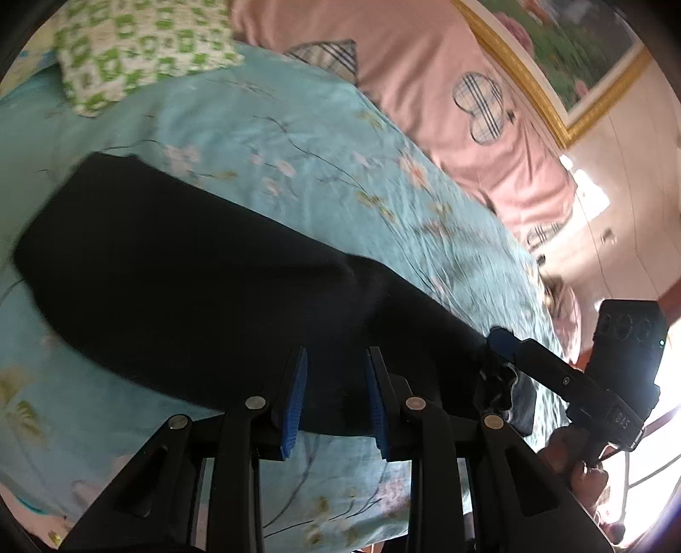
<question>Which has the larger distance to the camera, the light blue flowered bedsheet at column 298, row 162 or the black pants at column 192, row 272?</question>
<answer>That's the light blue flowered bedsheet.</answer>
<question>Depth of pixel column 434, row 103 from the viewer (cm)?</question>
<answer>Depth: 48.9 cm.</answer>
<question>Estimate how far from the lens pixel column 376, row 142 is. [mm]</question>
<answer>Around 487 mm.</answer>
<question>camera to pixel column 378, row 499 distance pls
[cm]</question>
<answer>That's 16.2 cm.</answer>
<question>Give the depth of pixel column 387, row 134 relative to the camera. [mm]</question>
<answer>Pixel column 387, row 134 sits about 520 mm away.</answer>
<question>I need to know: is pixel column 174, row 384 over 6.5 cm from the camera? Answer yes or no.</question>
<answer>yes</answer>
